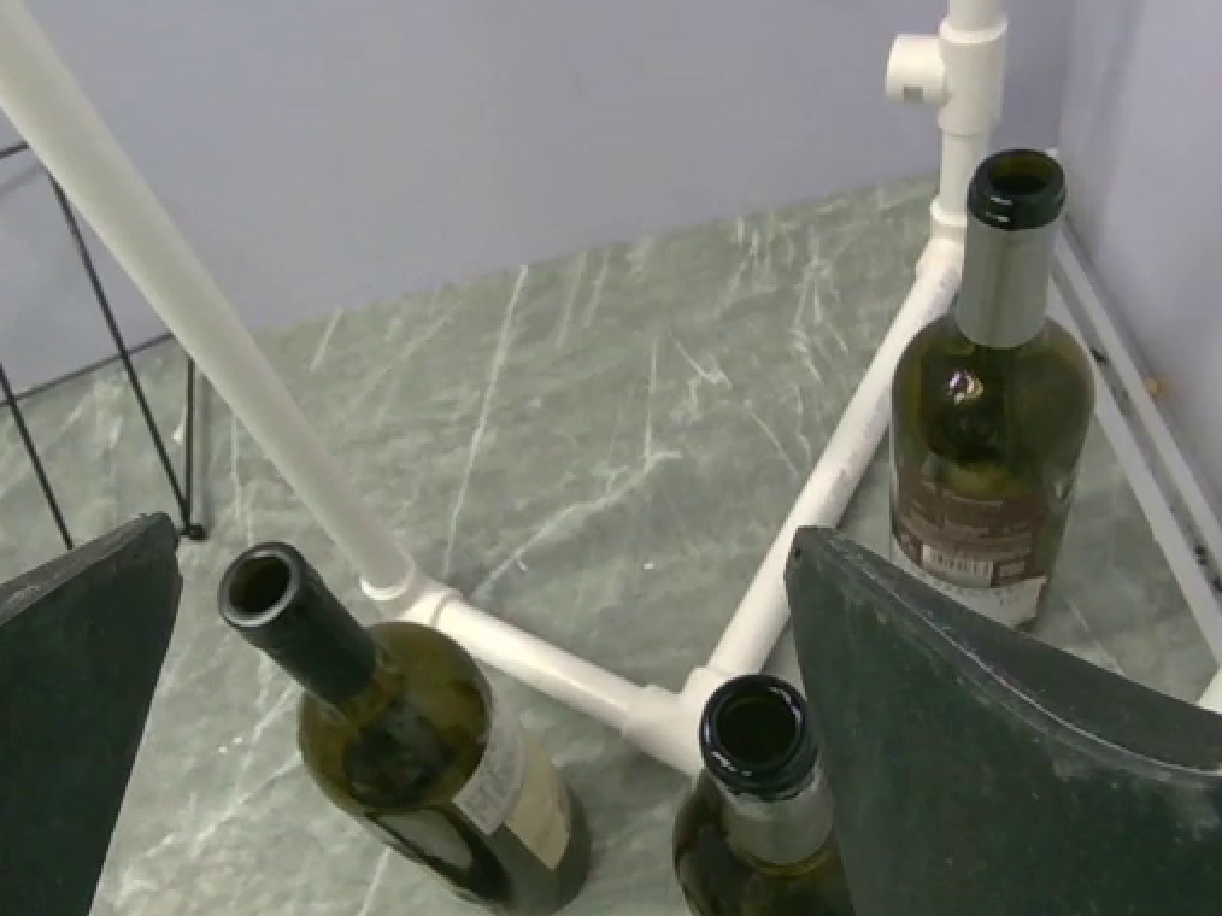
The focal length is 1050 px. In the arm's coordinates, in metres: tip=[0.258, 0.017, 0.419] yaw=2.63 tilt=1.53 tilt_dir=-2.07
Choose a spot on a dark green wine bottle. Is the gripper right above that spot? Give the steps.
Dark green wine bottle: pixel (758, 852)
Spot straight below the gripper: (707, 895)
Error right in the picture ≈ 0.018 m
Error up in the picture ≈ 0.004 m
Picture right, in the arm's axes = (cos(yaw), sin(yaw)) = (cos(2.63), sin(2.63)) = (-0.872, 0.490)
Picture up, in the arm's axes = (-sin(yaw), cos(yaw)) = (-0.490, -0.872)
Move = error right * picture right + error up * picture up = 0.018 * (-0.872, 0.490) + 0.004 * (-0.490, -0.872) = (-0.018, 0.005) m
New position = tip + move = (0.258, 0.017) + (-0.018, 0.005) = (0.240, 0.022) m
Length of the move = sqrt((-0.018)^2 + 0.005^2) = 0.019 m
Lined up (within 0.02 m)? 0.019 < 0.02, so yes
